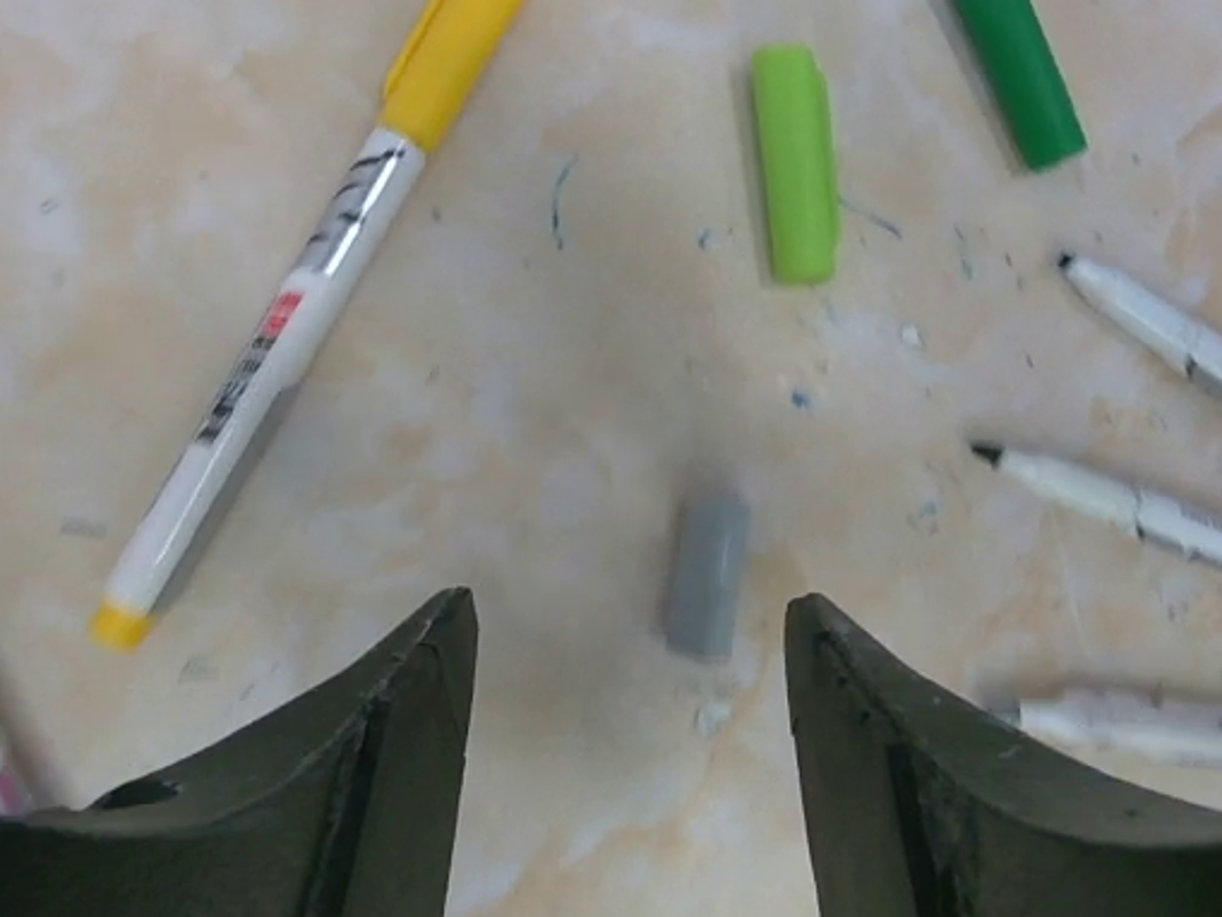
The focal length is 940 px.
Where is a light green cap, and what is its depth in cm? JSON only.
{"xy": [786, 75], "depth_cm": 16.8}
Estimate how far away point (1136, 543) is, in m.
0.194
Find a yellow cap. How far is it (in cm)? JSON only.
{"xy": [476, 3], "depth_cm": 16.0}
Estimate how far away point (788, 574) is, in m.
0.184
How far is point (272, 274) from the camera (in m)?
0.167
